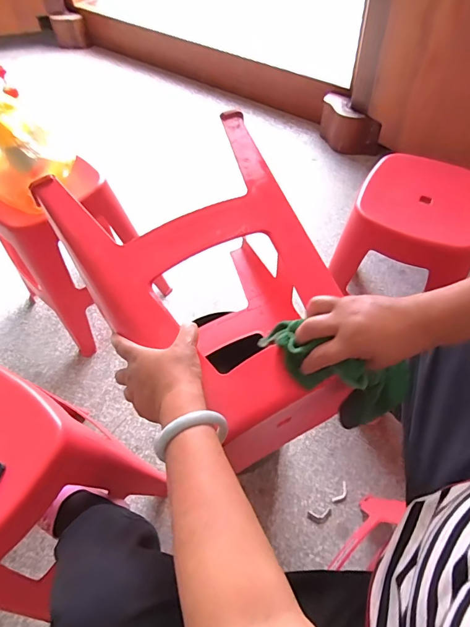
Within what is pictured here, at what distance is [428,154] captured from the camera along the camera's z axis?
156.3cm

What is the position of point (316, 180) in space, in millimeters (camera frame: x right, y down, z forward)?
(375, -609, 1765)

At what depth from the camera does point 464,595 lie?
22.6 centimetres

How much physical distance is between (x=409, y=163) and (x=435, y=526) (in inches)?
33.14

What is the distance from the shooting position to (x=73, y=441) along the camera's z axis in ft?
2.162

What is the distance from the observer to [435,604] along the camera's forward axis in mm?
275

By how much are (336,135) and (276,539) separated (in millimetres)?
1636

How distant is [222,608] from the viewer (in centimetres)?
23.6

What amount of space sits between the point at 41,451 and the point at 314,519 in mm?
660

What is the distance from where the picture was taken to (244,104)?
2105mm

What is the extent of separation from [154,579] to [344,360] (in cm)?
28.5

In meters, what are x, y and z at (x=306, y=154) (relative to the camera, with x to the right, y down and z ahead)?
(0.339, -0.753, 1.831)

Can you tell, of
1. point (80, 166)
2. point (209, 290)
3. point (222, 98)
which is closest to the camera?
point (80, 166)

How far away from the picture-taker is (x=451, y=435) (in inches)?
20.60

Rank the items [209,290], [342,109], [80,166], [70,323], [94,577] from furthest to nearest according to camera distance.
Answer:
1. [342,109]
2. [209,290]
3. [70,323]
4. [80,166]
5. [94,577]

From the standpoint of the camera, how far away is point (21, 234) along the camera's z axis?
0.924 m

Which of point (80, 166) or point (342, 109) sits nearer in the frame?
point (80, 166)

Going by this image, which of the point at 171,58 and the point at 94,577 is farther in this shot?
the point at 171,58

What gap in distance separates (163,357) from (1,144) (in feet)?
2.410

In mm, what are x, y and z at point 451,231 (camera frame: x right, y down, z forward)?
(463, -176, 827)

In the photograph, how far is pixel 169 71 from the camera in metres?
2.403

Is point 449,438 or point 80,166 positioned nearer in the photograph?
point 449,438

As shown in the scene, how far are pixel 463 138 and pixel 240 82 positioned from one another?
1.177 metres
